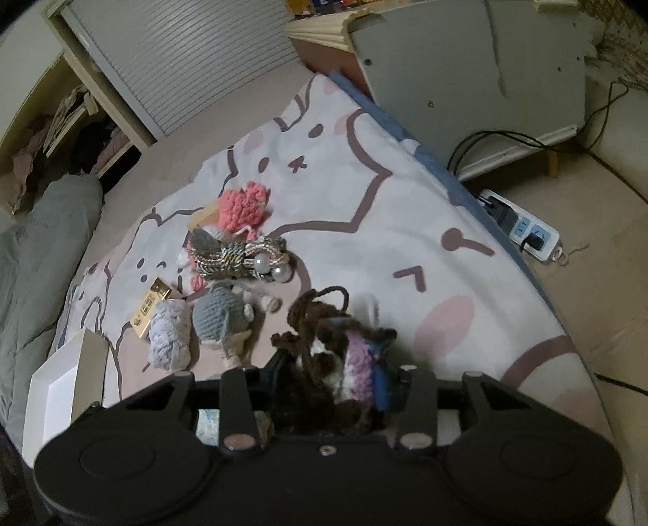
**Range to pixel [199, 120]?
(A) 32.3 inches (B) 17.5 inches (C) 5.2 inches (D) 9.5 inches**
(A) 32.3 inches

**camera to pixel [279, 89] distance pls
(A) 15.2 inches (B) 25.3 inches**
(B) 25.3 inches

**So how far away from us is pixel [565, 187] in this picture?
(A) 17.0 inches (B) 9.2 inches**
(A) 17.0 inches

